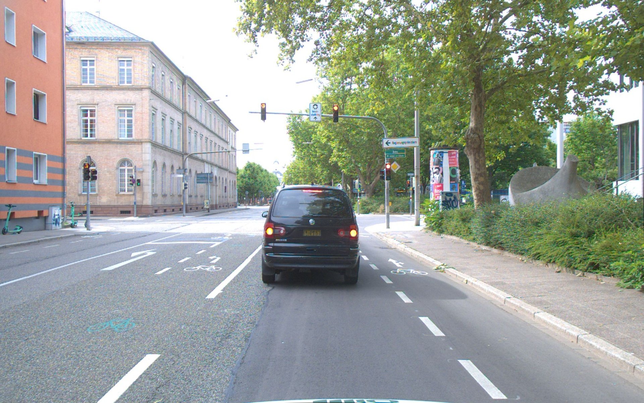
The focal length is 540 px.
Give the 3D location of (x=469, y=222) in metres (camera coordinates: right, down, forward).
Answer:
(4.49, 0.73, 17.14)

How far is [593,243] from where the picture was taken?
9.63 m

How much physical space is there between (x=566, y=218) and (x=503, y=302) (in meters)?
3.25

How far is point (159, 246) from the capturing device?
17088 millimetres

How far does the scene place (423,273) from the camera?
37.3 ft

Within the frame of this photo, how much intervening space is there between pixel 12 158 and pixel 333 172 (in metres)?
57.8

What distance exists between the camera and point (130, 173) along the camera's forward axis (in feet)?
147

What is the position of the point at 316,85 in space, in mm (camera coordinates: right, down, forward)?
(-981, -9466, 47966)

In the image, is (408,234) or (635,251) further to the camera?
(408,234)

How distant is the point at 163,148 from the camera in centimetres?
4897

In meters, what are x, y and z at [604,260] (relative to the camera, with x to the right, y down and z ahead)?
(4.72, 1.00, 9.22)

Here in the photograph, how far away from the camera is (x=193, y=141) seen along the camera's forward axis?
6094cm

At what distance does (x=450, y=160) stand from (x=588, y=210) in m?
18.4

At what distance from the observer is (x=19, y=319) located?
6.69m

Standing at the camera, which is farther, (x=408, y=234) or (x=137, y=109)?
(x=137, y=109)

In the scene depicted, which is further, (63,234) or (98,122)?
(98,122)

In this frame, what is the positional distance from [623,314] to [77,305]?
7252 millimetres

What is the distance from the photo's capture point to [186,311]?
24.0 feet

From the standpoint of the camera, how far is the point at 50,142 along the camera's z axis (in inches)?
1027

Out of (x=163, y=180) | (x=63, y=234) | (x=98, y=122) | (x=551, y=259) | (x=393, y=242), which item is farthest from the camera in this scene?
(x=163, y=180)

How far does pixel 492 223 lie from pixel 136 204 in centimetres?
3571

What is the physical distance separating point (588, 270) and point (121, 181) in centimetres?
4143

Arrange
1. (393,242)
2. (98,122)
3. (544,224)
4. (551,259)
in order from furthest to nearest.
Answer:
(98,122)
(393,242)
(544,224)
(551,259)
